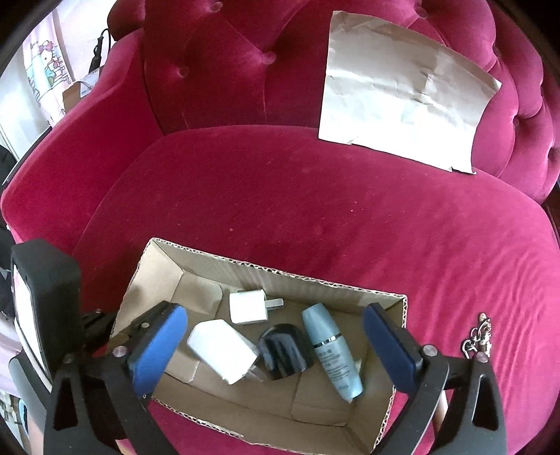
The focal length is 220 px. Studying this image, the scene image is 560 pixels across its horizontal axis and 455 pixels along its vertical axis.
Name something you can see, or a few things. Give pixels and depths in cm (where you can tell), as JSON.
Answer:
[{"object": "larger white charger", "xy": [222, 350], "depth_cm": 14.6}, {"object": "pale blue bottle", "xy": [330, 350], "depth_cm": 14.5}, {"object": "cardboard box", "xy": [265, 272], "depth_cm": 14.6}, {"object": "small white plug charger", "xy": [249, 308], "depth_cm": 17.0}, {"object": "metal keychain", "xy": [477, 338]}]

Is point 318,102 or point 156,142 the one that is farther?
point 156,142

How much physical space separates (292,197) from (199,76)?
321 millimetres

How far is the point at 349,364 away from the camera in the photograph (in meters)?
0.14

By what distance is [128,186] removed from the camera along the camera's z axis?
1.033ft

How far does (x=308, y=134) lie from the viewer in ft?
1.06

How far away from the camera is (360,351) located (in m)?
0.16

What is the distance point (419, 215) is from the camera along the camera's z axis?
22.8 centimetres

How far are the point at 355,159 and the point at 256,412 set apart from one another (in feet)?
1.08

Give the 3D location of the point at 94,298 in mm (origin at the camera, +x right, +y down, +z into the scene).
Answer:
(-252, 78, 212)

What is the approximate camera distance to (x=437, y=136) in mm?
261

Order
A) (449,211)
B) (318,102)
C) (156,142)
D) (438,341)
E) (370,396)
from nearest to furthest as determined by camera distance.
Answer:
(370,396) < (438,341) < (449,211) < (318,102) < (156,142)

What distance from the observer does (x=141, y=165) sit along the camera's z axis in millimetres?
343

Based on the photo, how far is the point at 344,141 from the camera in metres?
0.30

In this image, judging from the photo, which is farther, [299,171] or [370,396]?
[299,171]

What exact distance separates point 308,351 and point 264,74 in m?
0.41

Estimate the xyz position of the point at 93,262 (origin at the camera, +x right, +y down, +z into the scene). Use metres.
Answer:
(-0.279, 0.031, 0.240)

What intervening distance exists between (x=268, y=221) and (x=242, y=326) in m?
0.12
